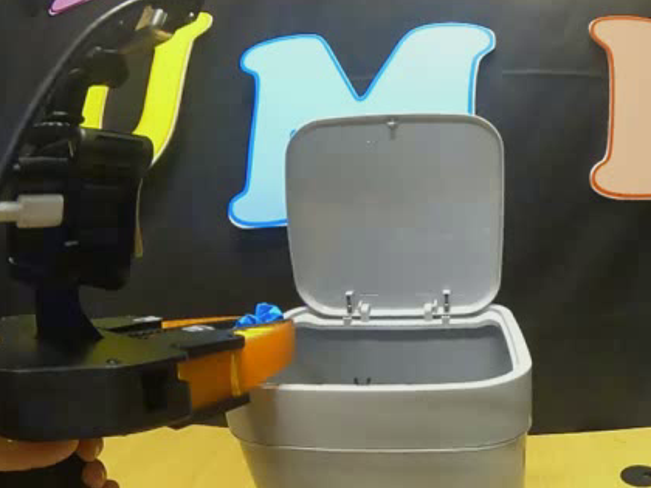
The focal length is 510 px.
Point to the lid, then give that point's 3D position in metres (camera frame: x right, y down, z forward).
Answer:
[396, 213], at (0.060, -0.030, 0.424)

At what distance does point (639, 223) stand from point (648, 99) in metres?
0.201

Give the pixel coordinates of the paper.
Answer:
(259, 315)

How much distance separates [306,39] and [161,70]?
25.2 centimetres

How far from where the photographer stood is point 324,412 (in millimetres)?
244

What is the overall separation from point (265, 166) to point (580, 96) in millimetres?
426

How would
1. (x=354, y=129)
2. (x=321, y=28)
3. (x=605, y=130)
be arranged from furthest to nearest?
(x=321, y=28), (x=605, y=130), (x=354, y=129)

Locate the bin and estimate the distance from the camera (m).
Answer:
(394, 460), 0.239 m

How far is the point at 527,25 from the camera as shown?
1.872 feet

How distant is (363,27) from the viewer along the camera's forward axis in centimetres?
63.5

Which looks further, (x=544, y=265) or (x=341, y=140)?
(x=544, y=265)

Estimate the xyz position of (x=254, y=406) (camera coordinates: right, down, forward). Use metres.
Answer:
(-0.044, 0.095, 0.256)

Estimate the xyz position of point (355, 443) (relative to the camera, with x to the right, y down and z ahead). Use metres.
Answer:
(0.009, 0.117, 0.242)

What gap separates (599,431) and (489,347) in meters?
0.374

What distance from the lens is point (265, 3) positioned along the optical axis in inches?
27.00

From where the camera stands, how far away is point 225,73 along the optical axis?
69.9cm

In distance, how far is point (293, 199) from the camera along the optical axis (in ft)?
1.453

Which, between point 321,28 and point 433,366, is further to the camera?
point 321,28

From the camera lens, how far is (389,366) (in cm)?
44.7

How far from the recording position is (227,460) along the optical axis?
634 mm
